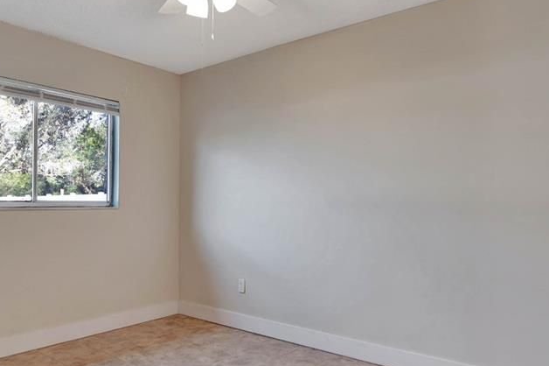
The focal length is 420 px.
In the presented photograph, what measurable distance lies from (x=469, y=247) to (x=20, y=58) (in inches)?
138

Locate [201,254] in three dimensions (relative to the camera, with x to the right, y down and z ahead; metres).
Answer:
(-0.73, 0.72, 4.18)

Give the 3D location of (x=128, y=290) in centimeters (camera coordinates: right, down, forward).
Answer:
(-137, 102, 393)

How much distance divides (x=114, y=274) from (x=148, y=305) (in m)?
0.48

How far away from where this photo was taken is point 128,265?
3.95 meters

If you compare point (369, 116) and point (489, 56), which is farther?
point (369, 116)

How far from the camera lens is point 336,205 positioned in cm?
324

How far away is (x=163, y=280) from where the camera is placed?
166 inches

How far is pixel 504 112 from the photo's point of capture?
8.29 ft

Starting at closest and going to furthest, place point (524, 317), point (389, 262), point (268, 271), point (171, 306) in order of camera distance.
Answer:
point (524, 317) < point (389, 262) < point (268, 271) < point (171, 306)

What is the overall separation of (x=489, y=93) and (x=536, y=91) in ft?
0.80

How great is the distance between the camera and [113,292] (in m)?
3.81

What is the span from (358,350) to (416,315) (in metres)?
0.54

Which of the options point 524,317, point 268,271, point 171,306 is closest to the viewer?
point 524,317

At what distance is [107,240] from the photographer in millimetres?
3803

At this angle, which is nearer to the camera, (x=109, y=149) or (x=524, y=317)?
(x=524, y=317)

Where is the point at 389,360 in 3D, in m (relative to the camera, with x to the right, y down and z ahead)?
(0.81, 1.25, 2.88)

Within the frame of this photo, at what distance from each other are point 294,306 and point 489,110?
2.04m

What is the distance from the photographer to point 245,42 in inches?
141

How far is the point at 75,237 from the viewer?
359 cm

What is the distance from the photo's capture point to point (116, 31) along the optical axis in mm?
3355

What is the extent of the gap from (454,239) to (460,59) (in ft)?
3.75
